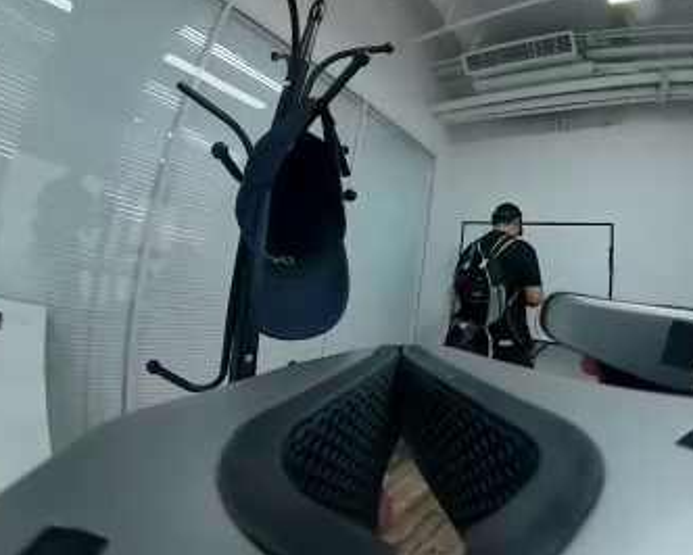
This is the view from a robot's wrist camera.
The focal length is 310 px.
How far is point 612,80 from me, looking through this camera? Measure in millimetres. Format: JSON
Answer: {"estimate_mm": 1537}
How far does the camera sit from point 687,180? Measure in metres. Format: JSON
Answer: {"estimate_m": 1.534}
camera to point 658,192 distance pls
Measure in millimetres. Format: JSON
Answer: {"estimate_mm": 1706}
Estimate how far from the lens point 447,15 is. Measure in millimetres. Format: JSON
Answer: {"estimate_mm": 1805}
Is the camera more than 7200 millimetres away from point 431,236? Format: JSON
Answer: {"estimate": false}
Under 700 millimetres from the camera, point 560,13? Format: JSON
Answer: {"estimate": false}
